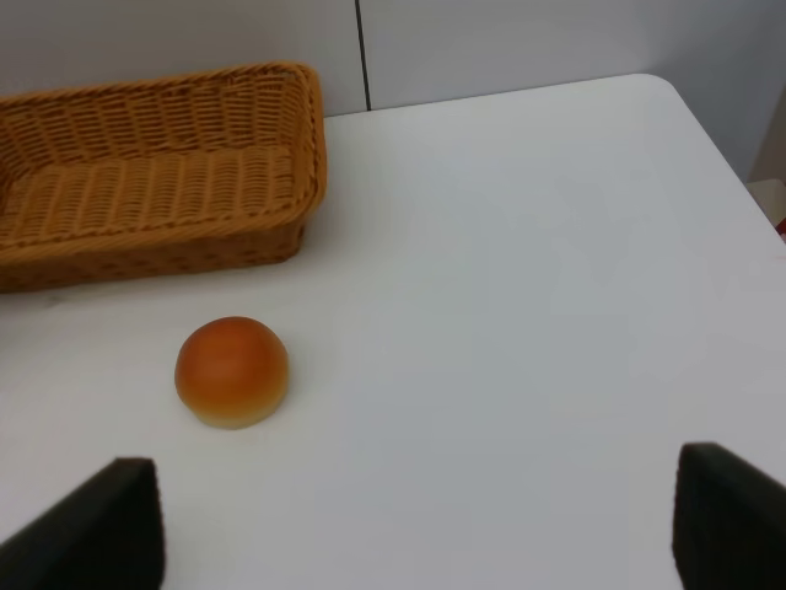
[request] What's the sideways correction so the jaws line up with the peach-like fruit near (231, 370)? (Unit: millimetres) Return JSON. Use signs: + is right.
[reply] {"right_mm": -95}
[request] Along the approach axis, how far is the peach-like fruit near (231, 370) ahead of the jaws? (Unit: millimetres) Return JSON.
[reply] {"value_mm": 276}
